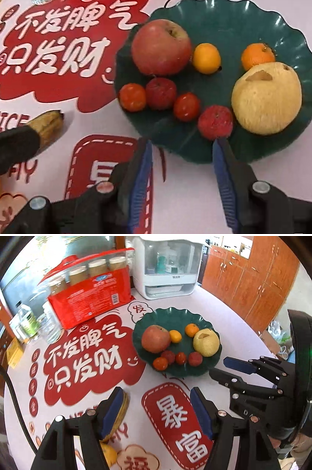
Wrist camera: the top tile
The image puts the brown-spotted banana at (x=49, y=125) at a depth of 21.8 cm.
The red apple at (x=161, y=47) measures 6.8 cm across.
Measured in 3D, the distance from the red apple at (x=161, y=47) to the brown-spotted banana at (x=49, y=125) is 15.1 cm.
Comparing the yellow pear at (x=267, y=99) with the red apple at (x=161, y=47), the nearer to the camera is the yellow pear.
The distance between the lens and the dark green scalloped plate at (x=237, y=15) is 30.9 cm.
